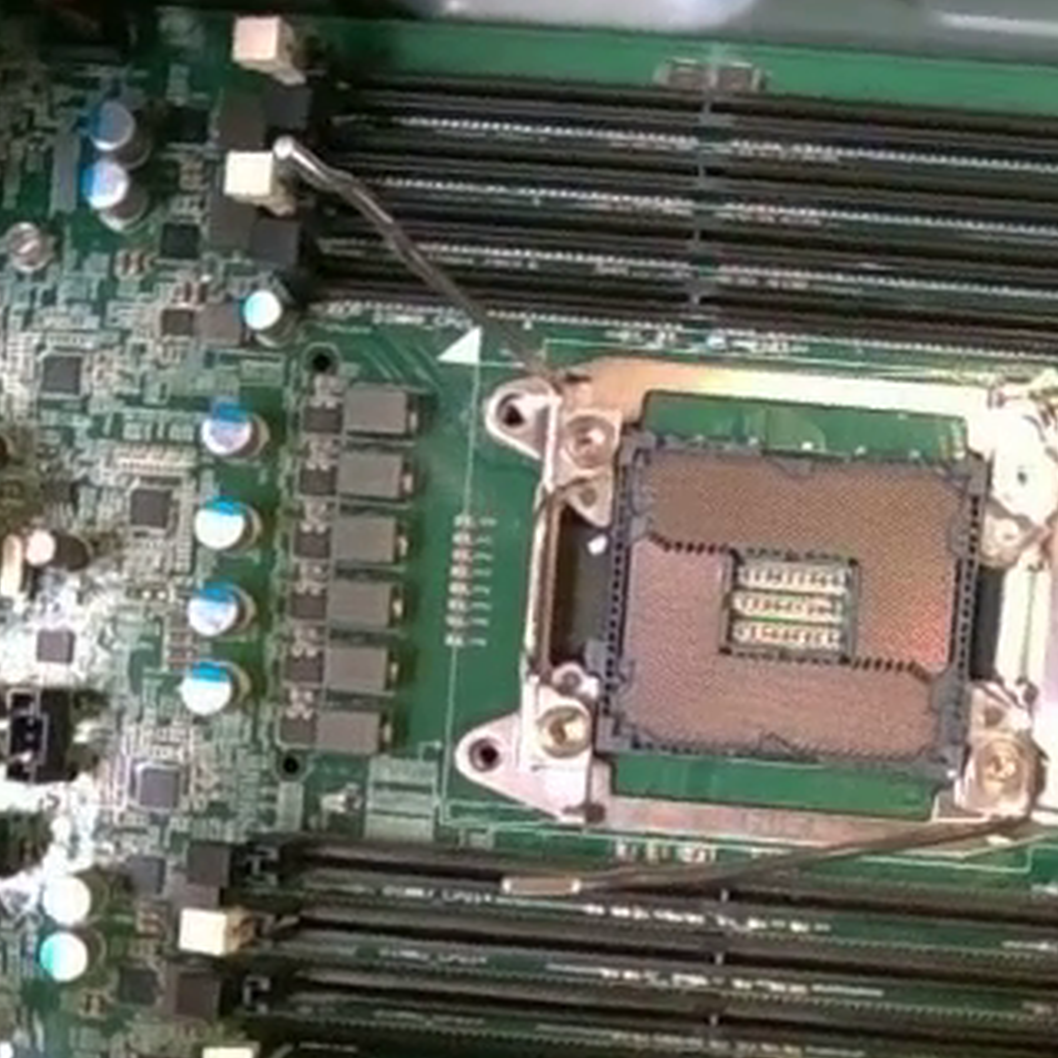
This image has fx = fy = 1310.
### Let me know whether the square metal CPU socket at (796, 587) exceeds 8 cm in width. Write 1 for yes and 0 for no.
0

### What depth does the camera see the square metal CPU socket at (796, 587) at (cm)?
Roughly 21.3 cm.

